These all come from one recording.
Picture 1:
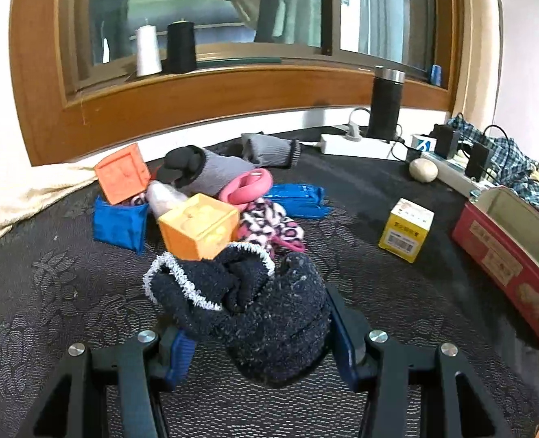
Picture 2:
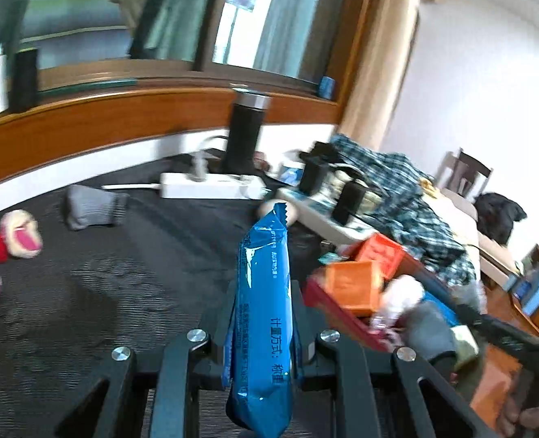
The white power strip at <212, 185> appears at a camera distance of 43 cm.
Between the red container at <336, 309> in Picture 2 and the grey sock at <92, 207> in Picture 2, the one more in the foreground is the red container.
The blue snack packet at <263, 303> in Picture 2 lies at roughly 9 cm from the camera.
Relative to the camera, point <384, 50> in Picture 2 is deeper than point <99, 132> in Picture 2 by 55 cm.
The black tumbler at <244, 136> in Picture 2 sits 45 cm from the camera.
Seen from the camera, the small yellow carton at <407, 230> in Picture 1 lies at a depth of 23 cm.
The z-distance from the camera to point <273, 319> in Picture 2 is 8 cm.
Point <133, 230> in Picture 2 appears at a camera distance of 32 cm.
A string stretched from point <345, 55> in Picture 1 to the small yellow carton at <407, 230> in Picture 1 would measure 69 cm.
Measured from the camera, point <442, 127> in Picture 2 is 189 cm away.
